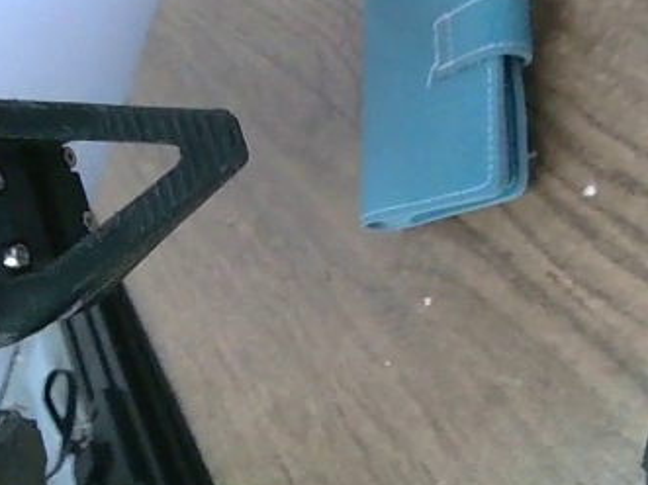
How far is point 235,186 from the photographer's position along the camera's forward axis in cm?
38.9

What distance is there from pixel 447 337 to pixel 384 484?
0.196 ft

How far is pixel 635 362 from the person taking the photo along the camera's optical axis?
200 millimetres

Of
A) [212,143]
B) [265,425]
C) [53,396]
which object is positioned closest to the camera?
[212,143]

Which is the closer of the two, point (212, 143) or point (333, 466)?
point (212, 143)

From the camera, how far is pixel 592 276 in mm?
213

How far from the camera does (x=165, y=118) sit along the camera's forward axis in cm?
19.6

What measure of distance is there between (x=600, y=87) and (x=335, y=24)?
0.480ft

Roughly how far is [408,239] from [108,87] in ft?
1.296

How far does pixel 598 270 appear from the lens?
21.2 cm

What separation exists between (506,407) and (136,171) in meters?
0.358

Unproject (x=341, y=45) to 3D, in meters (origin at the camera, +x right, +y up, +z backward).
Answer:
(0.008, 0.086, -0.326)

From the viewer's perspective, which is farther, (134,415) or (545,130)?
(134,415)

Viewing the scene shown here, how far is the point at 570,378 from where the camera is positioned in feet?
0.709

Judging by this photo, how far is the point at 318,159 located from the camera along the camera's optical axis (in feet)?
1.086

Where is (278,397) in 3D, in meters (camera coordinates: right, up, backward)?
(-0.019, -0.066, -0.335)

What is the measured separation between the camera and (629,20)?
21.0 centimetres

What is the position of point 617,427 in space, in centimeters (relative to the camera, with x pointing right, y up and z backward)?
(7.7, -4.8, -20.3)

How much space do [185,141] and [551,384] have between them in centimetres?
12.3

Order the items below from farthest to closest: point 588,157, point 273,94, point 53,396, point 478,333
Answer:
point 53,396 → point 273,94 → point 478,333 → point 588,157

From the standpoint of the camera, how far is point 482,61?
223 millimetres

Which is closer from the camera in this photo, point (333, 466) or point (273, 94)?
point (333, 466)

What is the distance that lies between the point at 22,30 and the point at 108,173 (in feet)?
0.393
